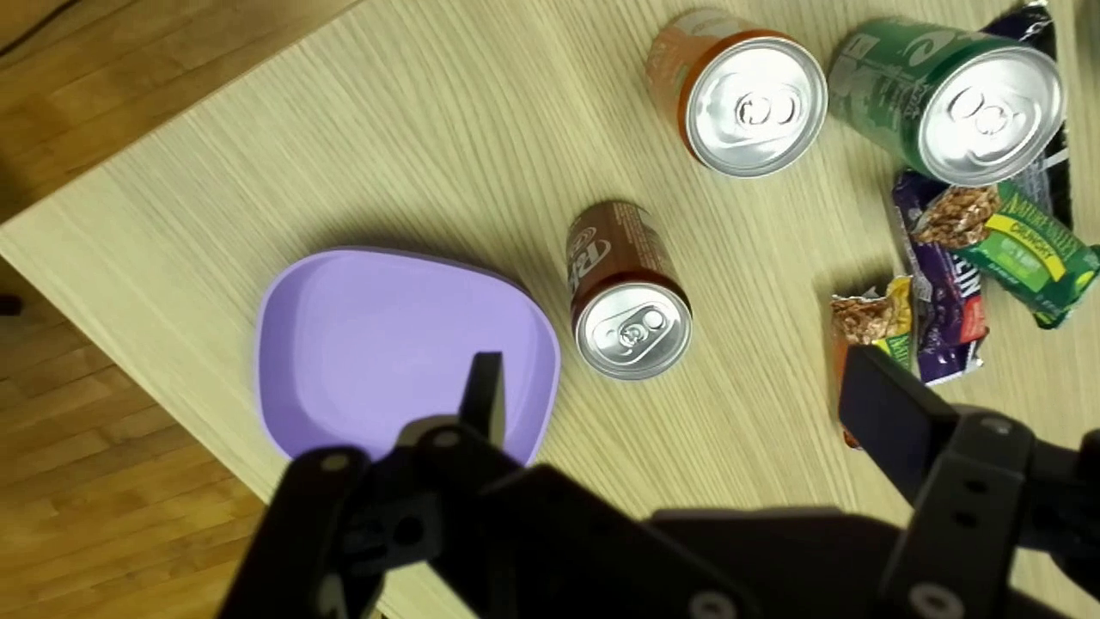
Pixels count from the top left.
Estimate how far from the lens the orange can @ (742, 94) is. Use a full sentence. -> The camera sees the orange can @ (742, 94) at a depth of 24.0 centimetres.
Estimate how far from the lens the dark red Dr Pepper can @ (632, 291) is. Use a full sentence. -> The camera sees the dark red Dr Pepper can @ (632, 291) at a depth of 27.6 centimetres.
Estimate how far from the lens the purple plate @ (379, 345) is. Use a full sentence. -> The camera sees the purple plate @ (379, 345) at a depth of 41.0 centimetres.
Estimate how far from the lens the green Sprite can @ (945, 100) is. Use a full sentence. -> The camera sees the green Sprite can @ (945, 100) at a depth of 24.2 centimetres.
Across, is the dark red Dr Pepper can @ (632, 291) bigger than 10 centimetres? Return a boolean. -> false
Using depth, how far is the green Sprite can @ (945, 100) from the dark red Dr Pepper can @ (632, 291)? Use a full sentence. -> Going straight from the green Sprite can @ (945, 100) to the dark red Dr Pepper can @ (632, 291) covers 14.2 centimetres.
